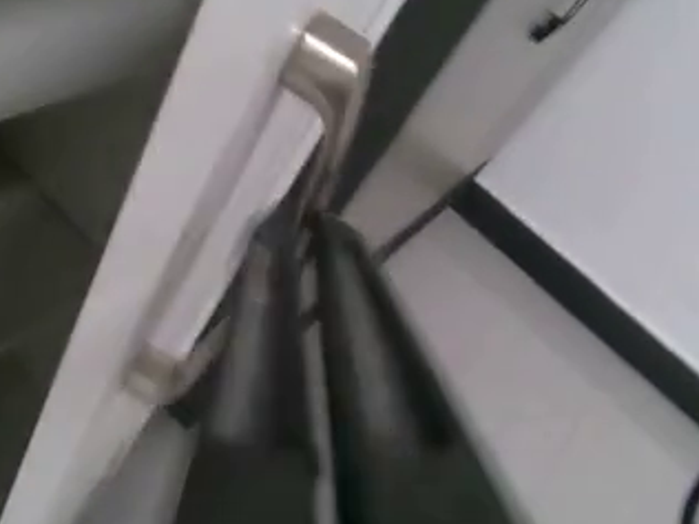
Question: Please report the distance between the lens and the spot at pixel (543, 438).
[A] 5.0 m
[B] 1.2 m
[C] 3.1 m
[D] 1.9 m
Answer: B

Question: Please compute the straight-line distance between the spot at pixel (516, 284) and the spot at pixel (543, 438).
[A] 0.6 m
[B] 0.3 m
Answer: B

Question: How far is the spot at pixel (547, 200) from where the picture was taken?
[A] 1.3 m
[B] 2.2 m
Answer: A

Question: Looking at this photo, what's the depth of the spot at pixel (689, 56)?
[A] 0.6 m
[B] 1.1 m
Answer: B

Question: In this picture, how far from the camera is the spot at pixel (516, 284)?
[A] 1.3 m
[B] 0.7 m
Answer: A

Question: Checking: how far is the spot at pixel (512, 180) from my camera right now?
[A] 2.5 m
[B] 1.3 m
Answer: B

